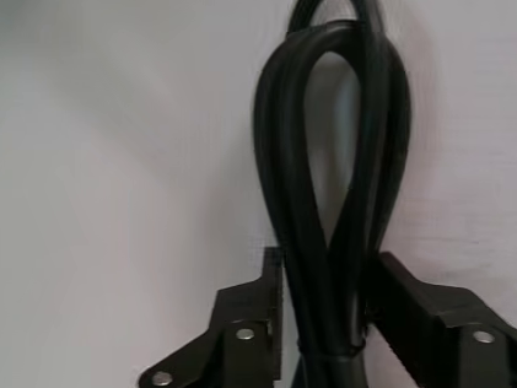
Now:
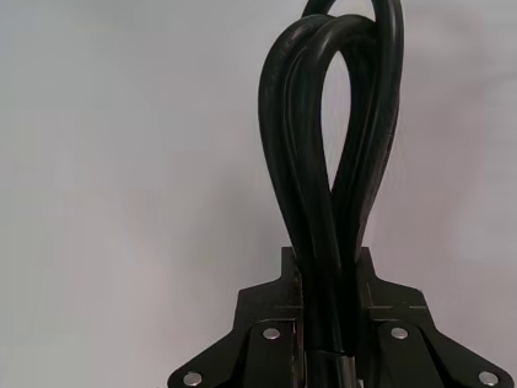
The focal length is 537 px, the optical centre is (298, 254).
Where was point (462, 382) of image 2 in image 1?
on the gripper
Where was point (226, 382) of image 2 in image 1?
on the gripper
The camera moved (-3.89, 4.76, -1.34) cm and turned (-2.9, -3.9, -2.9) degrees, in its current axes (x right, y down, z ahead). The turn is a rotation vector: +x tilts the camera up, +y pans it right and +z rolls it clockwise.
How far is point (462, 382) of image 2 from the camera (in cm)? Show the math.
Same point in image 1: it moves with the camera, so can't triangulate
Depth: about 10.5 cm
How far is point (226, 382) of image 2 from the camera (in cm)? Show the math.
Same point in image 1: it moves with the camera, so can't triangulate
Depth: about 10.7 cm
